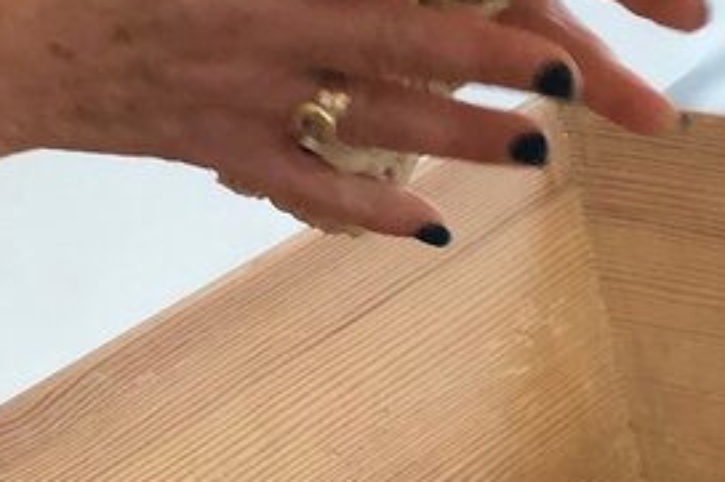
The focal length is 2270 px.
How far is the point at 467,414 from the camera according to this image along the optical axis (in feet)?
3.51

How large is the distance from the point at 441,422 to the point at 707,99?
1711 millimetres

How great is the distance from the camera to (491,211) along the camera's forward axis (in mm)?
1111

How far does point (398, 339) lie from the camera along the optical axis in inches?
41.7

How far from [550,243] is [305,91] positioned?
1.57 ft

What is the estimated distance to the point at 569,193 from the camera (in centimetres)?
114

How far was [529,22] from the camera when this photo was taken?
0.80 metres

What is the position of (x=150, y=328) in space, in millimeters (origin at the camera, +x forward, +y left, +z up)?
(990, 93, -39)

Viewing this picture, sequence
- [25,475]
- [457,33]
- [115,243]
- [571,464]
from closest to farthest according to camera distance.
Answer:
[457,33]
[25,475]
[571,464]
[115,243]

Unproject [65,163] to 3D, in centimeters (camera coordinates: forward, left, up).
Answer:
(180, 24, 6)

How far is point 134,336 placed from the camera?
3.23 feet

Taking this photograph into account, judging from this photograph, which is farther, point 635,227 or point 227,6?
point 635,227

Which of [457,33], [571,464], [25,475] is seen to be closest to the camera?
[457,33]

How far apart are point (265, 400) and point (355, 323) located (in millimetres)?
67

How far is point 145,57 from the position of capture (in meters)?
0.65

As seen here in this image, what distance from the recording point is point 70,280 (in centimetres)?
185

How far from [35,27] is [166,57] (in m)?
0.04

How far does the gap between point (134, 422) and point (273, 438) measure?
67 mm

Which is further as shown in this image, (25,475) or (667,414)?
(667,414)

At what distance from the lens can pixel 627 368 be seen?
3.71ft

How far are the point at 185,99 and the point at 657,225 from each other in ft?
1.64

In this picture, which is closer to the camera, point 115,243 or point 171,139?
point 171,139

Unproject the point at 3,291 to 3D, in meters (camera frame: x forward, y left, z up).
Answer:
(1.80, 0.29, -0.04)
